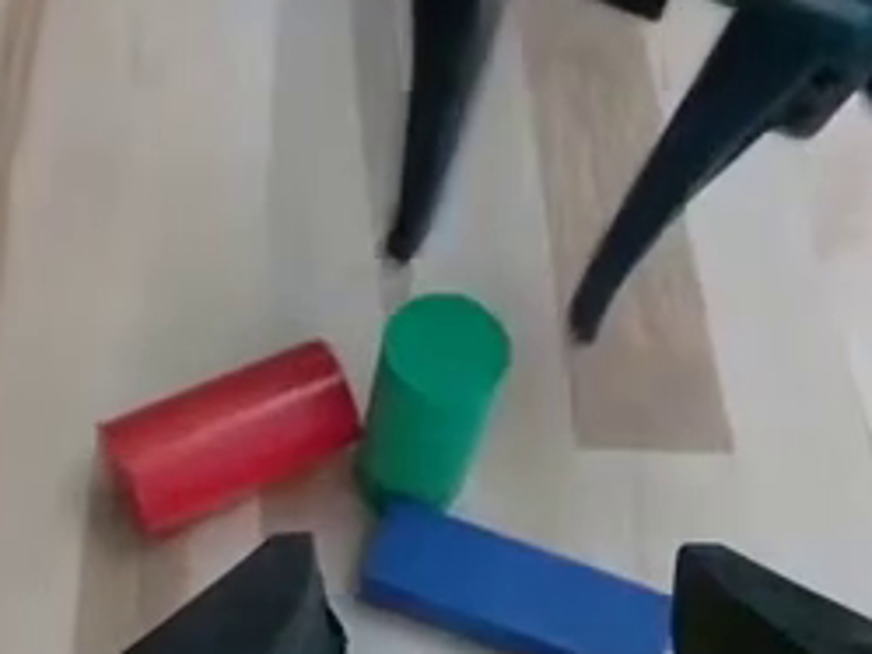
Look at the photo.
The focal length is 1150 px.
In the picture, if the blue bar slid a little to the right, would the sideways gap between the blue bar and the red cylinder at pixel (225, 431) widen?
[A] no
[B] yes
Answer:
[B]
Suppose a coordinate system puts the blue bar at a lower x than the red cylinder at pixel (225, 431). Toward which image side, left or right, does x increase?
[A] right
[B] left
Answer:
[B]
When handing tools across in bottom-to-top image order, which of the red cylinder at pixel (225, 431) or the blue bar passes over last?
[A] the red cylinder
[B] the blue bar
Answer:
[A]
